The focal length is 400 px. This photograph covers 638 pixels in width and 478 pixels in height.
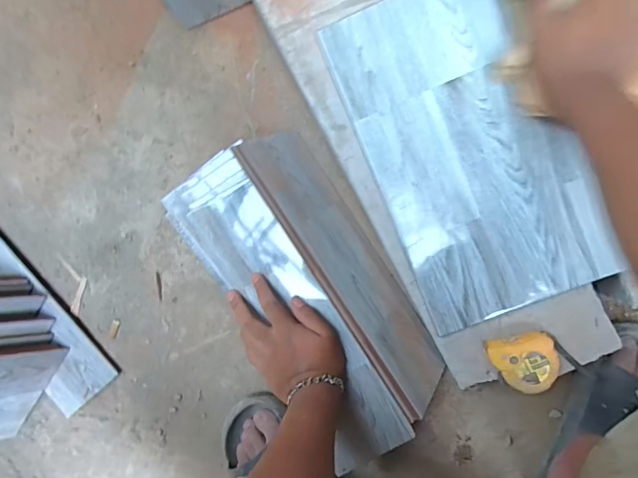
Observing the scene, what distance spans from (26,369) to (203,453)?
28.3cm

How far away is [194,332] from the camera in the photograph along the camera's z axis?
23.82 inches

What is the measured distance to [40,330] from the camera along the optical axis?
59.5cm

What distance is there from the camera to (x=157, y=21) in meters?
0.581

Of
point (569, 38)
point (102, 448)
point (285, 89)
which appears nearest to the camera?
point (569, 38)

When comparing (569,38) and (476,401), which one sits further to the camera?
(476,401)

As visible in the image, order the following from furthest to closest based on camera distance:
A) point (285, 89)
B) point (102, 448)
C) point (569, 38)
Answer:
point (102, 448) > point (285, 89) > point (569, 38)

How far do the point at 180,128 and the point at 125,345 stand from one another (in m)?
0.336

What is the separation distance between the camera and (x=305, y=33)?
490 millimetres

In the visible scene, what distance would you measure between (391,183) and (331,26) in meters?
0.200

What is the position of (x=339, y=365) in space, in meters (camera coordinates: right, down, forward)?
(0.025, 0.160, 0.509)

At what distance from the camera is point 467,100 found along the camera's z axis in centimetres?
47.2

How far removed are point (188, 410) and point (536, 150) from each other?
23.56 inches

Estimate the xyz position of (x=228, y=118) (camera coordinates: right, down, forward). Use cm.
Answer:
(-13.0, -17.4, 58.1)

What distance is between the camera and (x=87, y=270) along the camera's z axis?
0.612 m

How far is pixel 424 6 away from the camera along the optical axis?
46.9 cm

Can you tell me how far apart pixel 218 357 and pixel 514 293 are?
0.425 meters

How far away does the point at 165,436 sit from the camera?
0.622 metres

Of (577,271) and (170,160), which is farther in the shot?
(170,160)

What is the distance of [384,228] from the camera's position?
1.632 feet

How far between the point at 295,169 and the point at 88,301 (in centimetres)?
38.4

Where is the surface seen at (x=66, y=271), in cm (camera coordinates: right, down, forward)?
(-38.7, 5.0, 61.7)

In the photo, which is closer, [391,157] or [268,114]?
[391,157]
